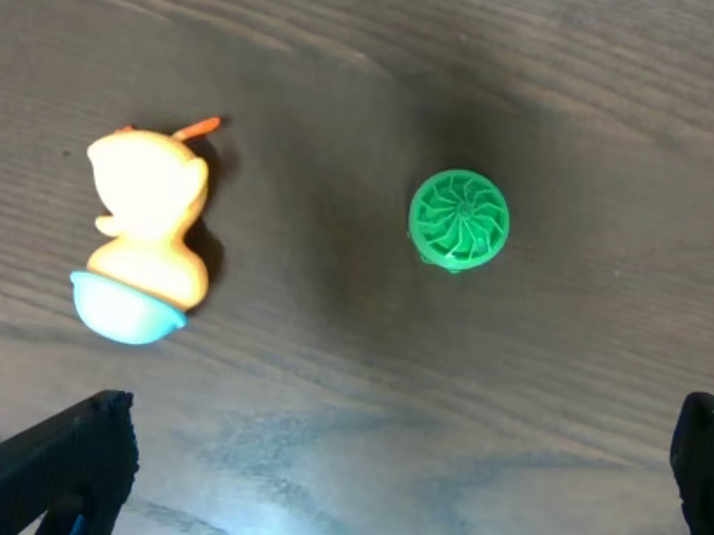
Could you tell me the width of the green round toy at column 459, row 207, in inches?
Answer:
2.0
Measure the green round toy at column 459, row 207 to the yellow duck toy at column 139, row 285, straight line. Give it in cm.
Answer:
15.5
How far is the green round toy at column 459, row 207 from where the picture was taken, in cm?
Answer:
28.6
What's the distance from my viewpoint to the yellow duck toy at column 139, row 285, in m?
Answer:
0.251
